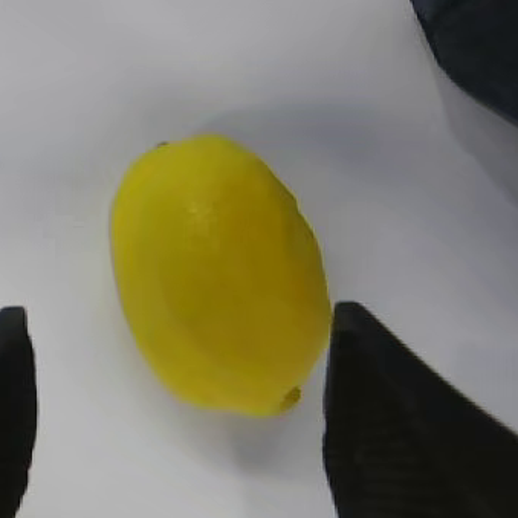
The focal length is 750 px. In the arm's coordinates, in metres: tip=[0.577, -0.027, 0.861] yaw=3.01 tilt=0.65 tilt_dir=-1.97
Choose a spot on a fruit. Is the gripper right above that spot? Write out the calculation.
Fruit: at (220, 274)
Spot straight below the gripper: (105, 352)
Error right in the picture ≈ 0.019 m
Error up in the picture ≈ 0.018 m
Picture right, in the arm's axes = (cos(yaw), sin(yaw)) = (cos(3.01), sin(3.01)) = (-0.991, 0.131)
Picture up, in the arm's axes = (-sin(yaw), cos(yaw)) = (-0.131, -0.991)
Move = error right × picture right + error up × picture up = 0.019 × (-0.991, 0.131) + 0.018 × (-0.131, -0.991) = (-0.021, -0.015) m
Target = tip + move = (0.577, -0.027) + (-0.021, -0.015) = (0.556, -0.042) m
Length of the move = √((-0.021)² + (-0.015)²) = 0.026 m
Lined up (within 0.02 m)? 0.026 ≥ 0.02, so no
